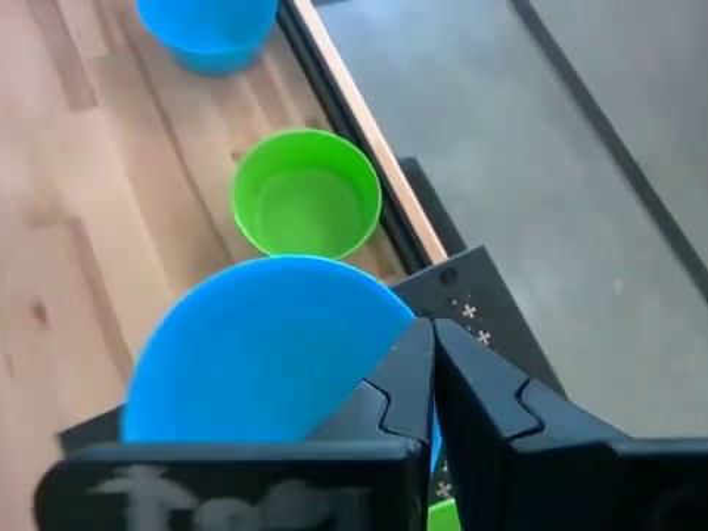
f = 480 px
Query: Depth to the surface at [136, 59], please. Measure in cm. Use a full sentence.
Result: The camera is separated from the surface at [136, 59] by 46.5 cm.
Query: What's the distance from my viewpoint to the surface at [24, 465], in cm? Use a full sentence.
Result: The surface at [24, 465] is at a depth of 35.4 cm.
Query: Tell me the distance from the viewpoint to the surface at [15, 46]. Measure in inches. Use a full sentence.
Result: Along the camera's viewing axis, the surface at [15, 46] is 18.0 in out.
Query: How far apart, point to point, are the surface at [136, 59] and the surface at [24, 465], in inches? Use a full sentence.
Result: The real-world distance between the surface at [136, 59] and the surface at [24, 465] is approximately 13.8 in.
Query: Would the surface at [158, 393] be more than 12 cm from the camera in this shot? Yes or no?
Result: Yes.
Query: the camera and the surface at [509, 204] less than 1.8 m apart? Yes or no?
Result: Yes.
